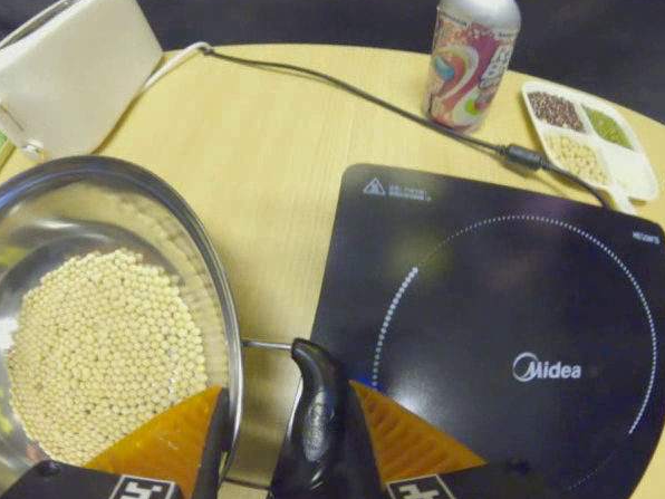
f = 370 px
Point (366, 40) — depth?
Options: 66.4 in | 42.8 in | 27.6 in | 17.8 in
17.8 in

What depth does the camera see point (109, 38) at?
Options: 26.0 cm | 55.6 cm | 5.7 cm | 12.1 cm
26.0 cm

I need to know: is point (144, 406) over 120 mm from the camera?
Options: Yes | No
Yes

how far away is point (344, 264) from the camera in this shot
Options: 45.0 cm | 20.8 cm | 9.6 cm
20.8 cm

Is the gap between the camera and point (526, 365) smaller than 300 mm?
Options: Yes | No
Yes

